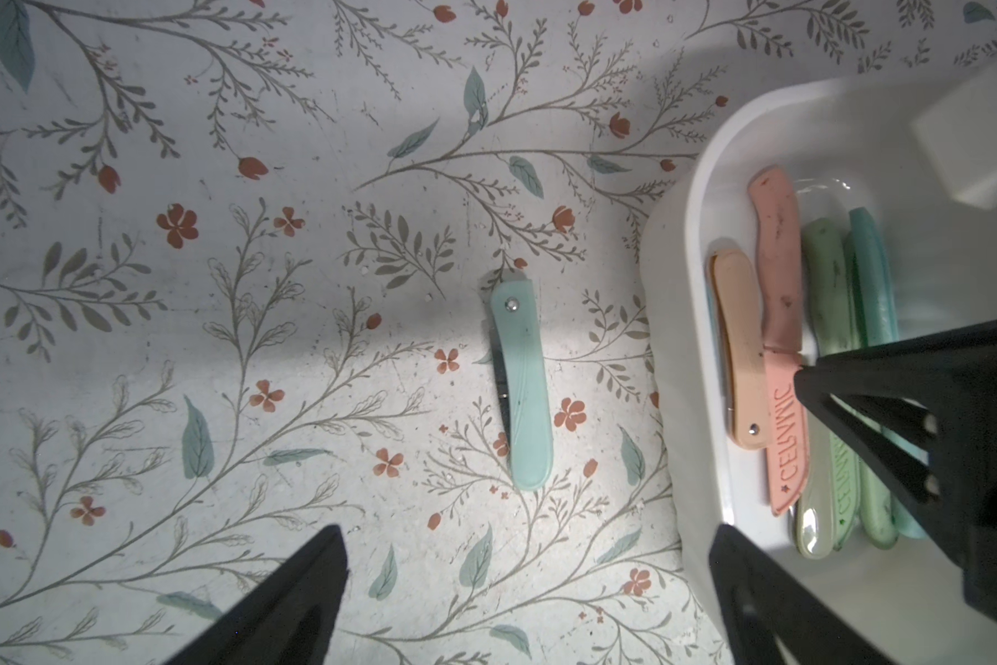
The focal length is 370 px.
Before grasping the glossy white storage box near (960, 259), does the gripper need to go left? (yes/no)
No
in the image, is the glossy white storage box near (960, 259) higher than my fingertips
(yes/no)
Yes
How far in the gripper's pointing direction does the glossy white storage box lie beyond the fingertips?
Approximately 11.2 cm
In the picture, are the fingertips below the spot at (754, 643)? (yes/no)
No
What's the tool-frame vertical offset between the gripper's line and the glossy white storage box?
Up by 3.7 cm
